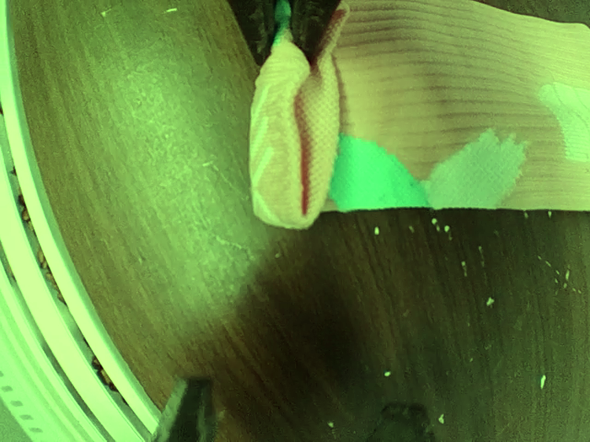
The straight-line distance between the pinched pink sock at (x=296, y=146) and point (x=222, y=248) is 1.9 inches.
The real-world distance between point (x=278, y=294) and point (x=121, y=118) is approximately 3.5 inches.
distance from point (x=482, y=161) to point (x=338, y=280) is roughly 2.7 inches
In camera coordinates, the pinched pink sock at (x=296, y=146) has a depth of 3.2 inches.
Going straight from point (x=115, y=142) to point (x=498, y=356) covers 7.4 inches.
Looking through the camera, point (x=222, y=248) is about 4.2 inches away.
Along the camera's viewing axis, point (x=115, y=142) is 4.1 inches out.
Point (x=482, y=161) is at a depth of 3.8 inches.
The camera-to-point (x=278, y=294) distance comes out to 4.3 inches.
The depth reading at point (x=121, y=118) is 4.1 inches.
